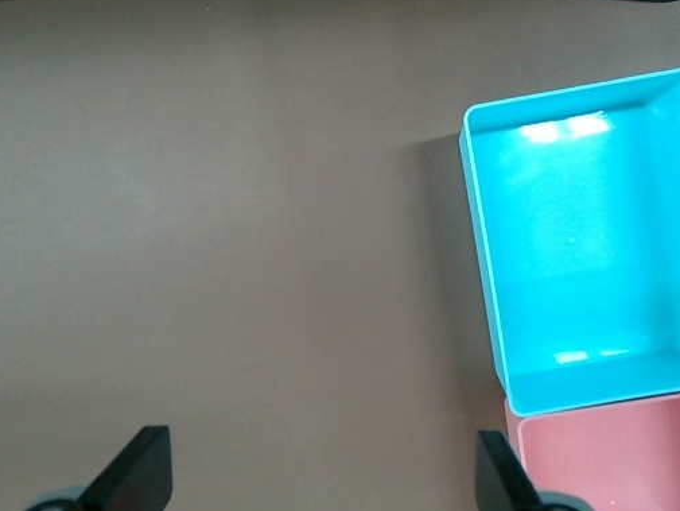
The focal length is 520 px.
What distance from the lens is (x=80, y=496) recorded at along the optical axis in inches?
4.56

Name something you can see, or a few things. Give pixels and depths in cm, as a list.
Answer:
- blue bin [601,244]: 61.8 cm

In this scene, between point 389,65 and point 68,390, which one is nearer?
point 389,65

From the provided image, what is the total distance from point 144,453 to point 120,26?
25.46 inches

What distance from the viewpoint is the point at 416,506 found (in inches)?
25.71

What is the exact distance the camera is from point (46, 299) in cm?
67.2

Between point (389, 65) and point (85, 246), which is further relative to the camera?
point (85, 246)

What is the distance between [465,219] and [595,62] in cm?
24.3

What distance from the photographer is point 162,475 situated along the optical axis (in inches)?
5.82

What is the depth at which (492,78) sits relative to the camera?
0.616 metres

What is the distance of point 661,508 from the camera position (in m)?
0.628

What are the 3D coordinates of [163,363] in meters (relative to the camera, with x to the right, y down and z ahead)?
(-0.221, 0.136, 0.666)

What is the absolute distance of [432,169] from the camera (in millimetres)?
627

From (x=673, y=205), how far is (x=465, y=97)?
0.273m

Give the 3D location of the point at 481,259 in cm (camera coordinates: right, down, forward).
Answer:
(16.5, 0.5, 60.0)

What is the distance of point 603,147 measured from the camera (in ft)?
2.003

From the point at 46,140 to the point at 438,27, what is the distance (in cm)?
50.3
